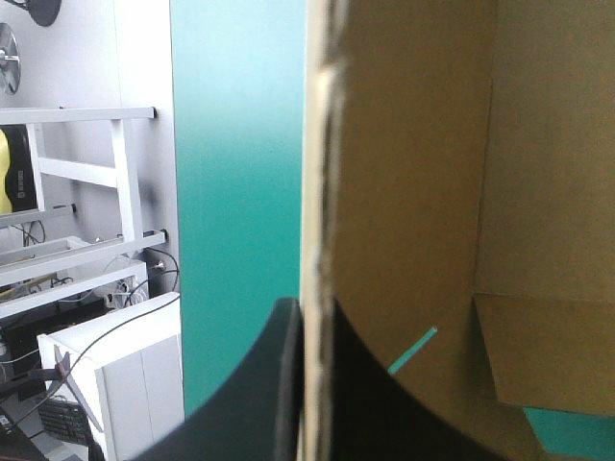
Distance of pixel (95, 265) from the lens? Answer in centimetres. 224.1
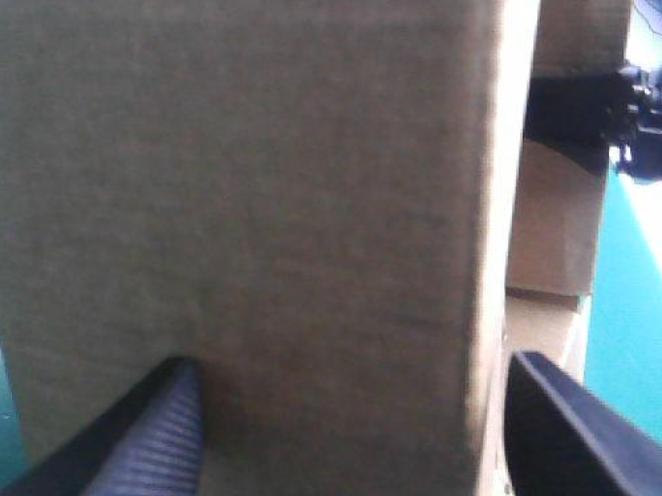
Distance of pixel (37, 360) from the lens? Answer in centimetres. 13.5
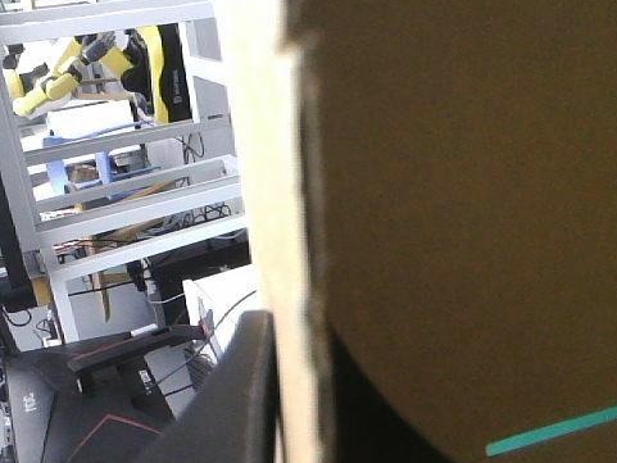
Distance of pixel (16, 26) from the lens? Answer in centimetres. 160.2
